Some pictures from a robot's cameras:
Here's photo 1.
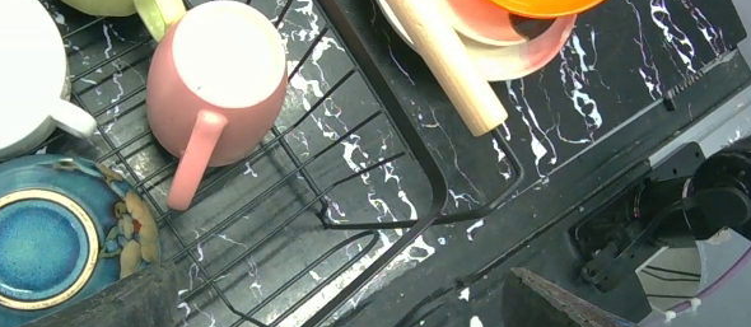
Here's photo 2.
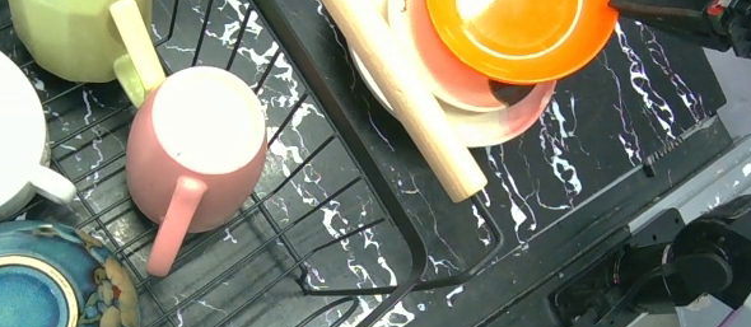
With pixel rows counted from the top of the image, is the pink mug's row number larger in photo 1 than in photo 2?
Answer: no
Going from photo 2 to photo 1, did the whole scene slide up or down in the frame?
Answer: up
